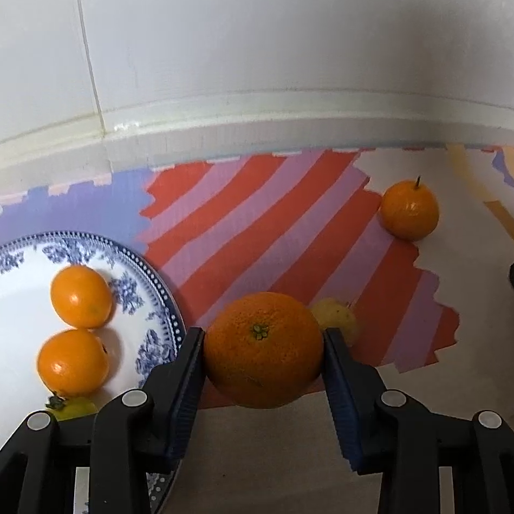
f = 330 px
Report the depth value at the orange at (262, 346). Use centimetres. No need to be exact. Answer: Roughly 9 cm.
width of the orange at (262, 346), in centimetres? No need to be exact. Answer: Roughly 4 cm.
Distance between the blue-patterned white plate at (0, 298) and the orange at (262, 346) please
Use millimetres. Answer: Roughly 187 mm.
